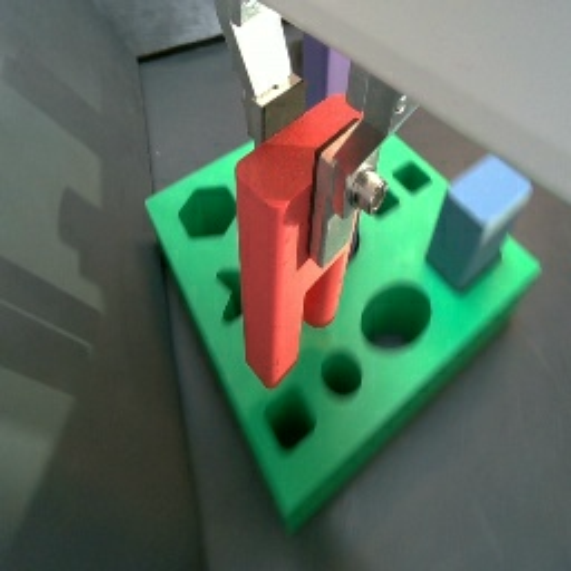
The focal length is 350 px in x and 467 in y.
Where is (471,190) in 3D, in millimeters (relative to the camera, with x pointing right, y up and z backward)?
(126, 48, -226)

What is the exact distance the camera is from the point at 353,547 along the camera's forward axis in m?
0.222

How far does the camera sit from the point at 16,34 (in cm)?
33.8

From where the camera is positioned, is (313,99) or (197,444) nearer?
(197,444)

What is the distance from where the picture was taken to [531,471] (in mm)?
239

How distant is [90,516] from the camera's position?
0.598 feet

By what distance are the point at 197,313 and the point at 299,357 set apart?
3.06 inches

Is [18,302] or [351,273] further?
[351,273]

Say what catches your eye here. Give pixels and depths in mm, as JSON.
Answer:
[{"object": "board", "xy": [478, 315], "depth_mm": 241}]

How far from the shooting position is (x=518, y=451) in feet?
0.804

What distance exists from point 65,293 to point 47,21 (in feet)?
0.983

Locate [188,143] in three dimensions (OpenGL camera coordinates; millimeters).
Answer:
(-112, 134, -433)

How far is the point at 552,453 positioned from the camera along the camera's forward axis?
244 millimetres

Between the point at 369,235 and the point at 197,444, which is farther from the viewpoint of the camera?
the point at 369,235

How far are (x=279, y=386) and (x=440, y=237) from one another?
0.136 m

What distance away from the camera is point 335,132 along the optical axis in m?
0.136

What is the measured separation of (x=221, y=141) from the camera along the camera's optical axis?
431mm

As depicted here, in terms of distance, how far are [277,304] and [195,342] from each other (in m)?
0.169
